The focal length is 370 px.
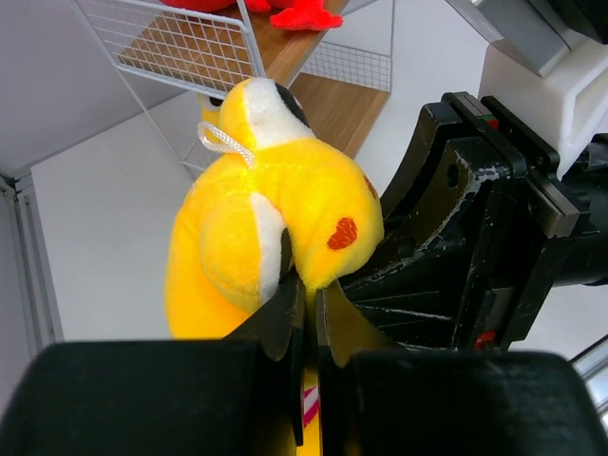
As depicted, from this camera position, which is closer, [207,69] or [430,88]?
[207,69]

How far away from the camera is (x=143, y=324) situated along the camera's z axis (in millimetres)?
492

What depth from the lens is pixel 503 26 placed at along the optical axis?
0.101 m

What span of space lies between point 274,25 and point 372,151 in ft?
0.971

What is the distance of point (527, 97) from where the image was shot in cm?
12.0

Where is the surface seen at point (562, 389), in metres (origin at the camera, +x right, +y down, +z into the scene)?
(0.021, 0.014, 0.031)

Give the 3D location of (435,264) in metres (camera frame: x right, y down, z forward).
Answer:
(0.052, 0.015, 0.152)

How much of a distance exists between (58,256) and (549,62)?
2.155 ft

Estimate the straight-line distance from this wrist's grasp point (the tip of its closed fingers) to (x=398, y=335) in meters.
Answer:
0.054

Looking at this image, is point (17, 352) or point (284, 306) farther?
point (17, 352)

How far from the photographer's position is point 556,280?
142 millimetres

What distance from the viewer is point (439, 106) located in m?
0.140

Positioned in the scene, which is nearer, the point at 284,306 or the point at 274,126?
the point at 284,306

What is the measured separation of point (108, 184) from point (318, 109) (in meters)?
0.377

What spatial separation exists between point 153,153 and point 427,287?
602 mm

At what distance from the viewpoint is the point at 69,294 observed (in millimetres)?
531

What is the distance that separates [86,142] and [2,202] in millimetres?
179

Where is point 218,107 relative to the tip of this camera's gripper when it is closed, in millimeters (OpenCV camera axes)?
(-102, -154, 264)

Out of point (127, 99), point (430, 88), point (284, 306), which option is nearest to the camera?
point (284, 306)

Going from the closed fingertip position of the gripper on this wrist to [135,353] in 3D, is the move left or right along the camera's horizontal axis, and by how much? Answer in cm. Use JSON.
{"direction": "left", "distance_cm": 1.7}

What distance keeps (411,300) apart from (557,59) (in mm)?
102

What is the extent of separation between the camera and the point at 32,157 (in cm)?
68.5

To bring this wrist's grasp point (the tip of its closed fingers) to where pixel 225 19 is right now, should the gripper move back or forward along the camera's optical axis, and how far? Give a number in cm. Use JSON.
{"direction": "forward", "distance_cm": 10.4}

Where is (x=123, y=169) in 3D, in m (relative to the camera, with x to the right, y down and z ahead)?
(-0.321, -0.102, 0.637)

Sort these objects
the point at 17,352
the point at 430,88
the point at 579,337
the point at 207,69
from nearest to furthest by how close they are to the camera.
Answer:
the point at 207,69
the point at 579,337
the point at 17,352
the point at 430,88

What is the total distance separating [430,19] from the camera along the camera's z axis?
722mm

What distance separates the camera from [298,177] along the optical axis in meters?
0.129
